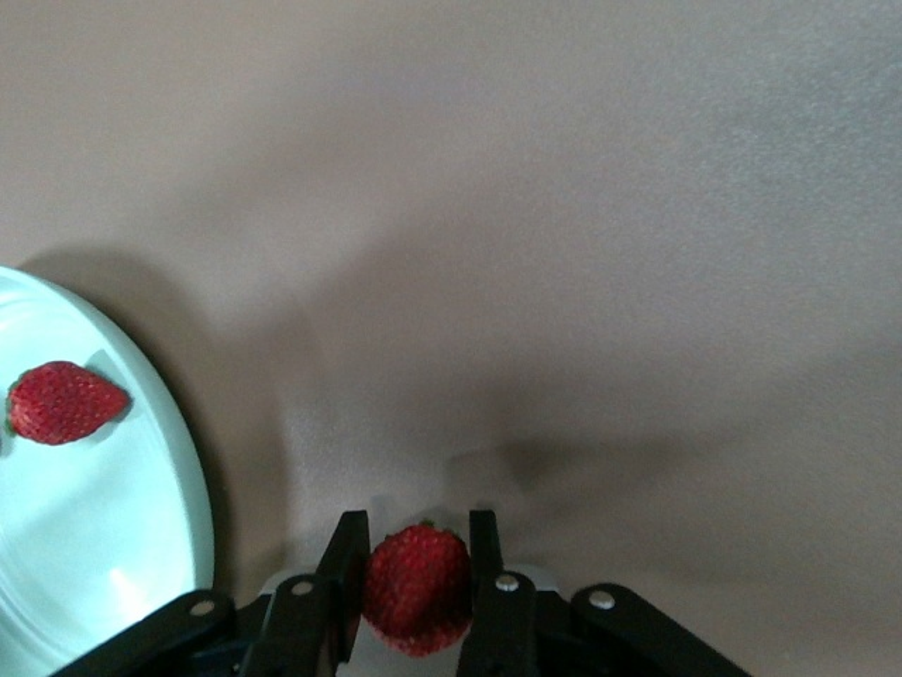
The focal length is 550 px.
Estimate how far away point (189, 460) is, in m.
0.195
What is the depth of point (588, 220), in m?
0.147
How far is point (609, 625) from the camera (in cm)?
10.0
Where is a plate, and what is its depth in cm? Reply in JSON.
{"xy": [104, 514], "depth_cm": 21.9}
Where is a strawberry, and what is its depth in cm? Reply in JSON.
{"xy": [58, 402], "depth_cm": 18.4}
